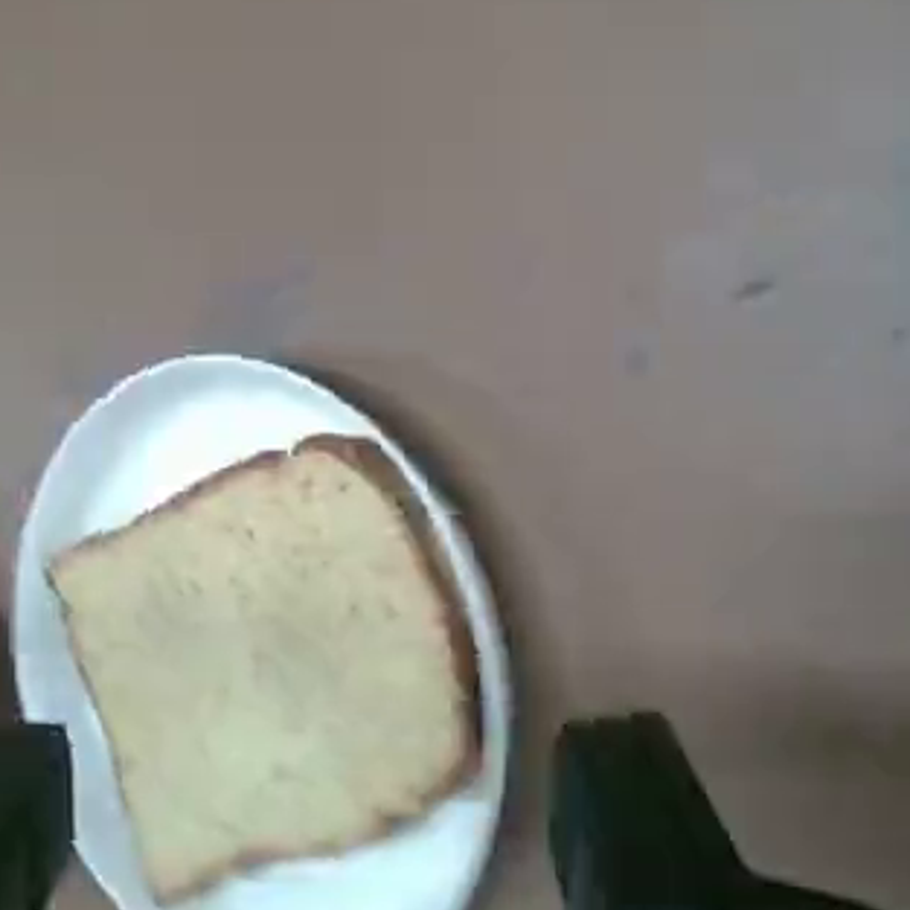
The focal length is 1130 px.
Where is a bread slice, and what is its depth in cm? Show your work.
Location: (268, 629)
Edges: (218, 475), (338, 852)
Apparent span = √((338 - 218)² + (852 - 475)²) = 396 px
Physical span ≈ 10.6 cm
Distance from the camera = focal length · physical span / apparent span = 1130 · 10.6 / 396 = 30.2 cm
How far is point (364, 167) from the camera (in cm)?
31.1
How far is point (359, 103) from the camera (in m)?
0.311
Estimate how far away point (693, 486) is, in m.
0.259
